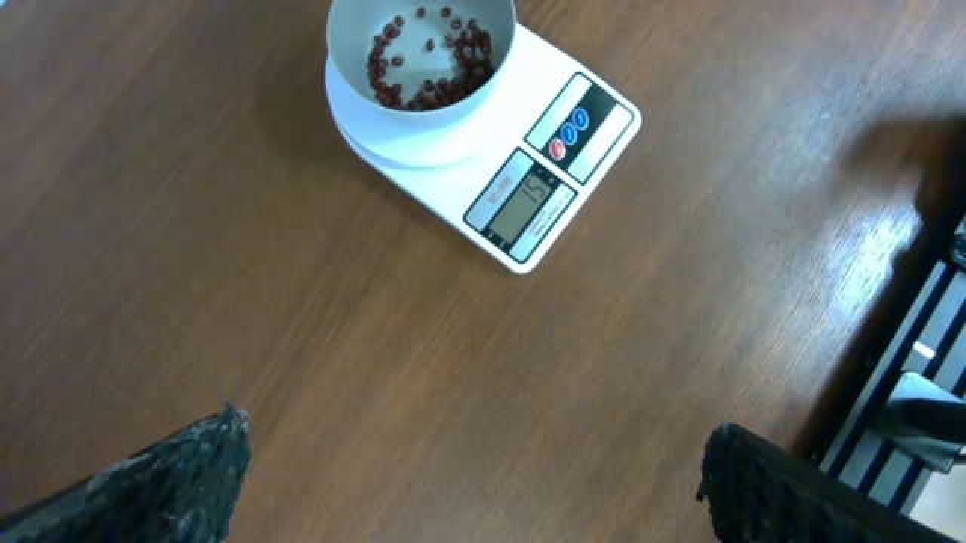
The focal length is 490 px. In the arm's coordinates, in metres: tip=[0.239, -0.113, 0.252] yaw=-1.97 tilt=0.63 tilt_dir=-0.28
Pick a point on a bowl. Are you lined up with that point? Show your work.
Bowl: at (417, 70)
Going straight down, the gripper lands at: (512, 379)
Gap right in the picture ≈ -0.067 m
Gap up in the picture ≈ 0.216 m
Picture right, in the arm's axes = (cos(yaw), sin(yaw)) = (cos(-1.97), sin(-1.97)) = (-0.389, -0.921)
Picture up, in the arm's axes = (-sin(yaw), cos(yaw)) = (0.921, -0.389)
Move = gap right × picture right + gap up × picture up = -0.067 × (-0.389, -0.921) + 0.216 × (0.921, -0.389) = (0.225, -0.022) m
Goal = tip + move = (0.239, -0.113) + (0.225, -0.022) = (0.464, -0.135) m
Length of the move = √(0.225² + (-0.022)²) = 0.226 m
Lined up (within 0.02 m)? 0.226 ≥ 0.02, so no
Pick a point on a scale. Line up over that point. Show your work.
Scale: at (504, 171)
Going straight down, the gripper lands at: (512, 379)
Gap right in the picture ≈ -0.005 m
Gap up in the picture ≈ 0.149 m
Picture right, in the arm's axes = (cos(yaw), sin(yaw)) = (cos(-1.97), sin(-1.97)) = (-0.389, -0.921)
Picture up, in the arm's axes = (-sin(yaw), cos(yaw)) = (0.921, -0.389)
Move = gap right × picture right + gap up × picture up = -0.005 × (-0.389, -0.921) + 0.149 × (0.921, -0.389) = (0.139, -0.053) m
Goal = tip + move = (0.239, -0.113) + (0.139, -0.053) = (0.378, -0.166) m
Length of the move = √(0.139² + (-0.053)²) = 0.149 m
Lined up to begin with (within 0.02 m)? 0.149 ≥ 0.02, so no
